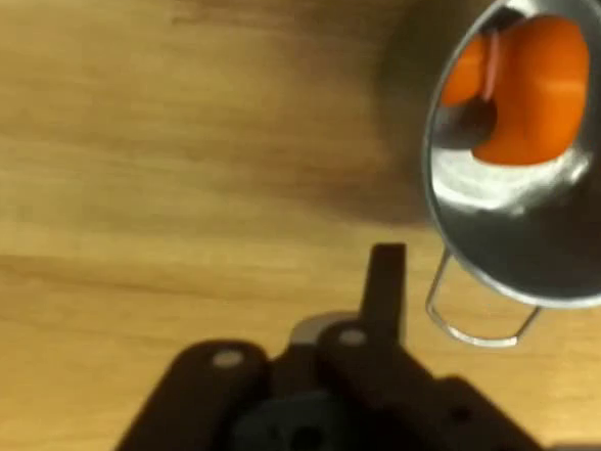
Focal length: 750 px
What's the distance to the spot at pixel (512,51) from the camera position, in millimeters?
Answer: 202
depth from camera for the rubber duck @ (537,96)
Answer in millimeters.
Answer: 201
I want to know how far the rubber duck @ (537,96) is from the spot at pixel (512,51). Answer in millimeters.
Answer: 14
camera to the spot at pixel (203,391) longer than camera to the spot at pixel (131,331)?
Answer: No
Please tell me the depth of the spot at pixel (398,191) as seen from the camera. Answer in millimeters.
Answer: 257
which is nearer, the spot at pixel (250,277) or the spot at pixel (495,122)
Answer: spot at pixel (495,122)
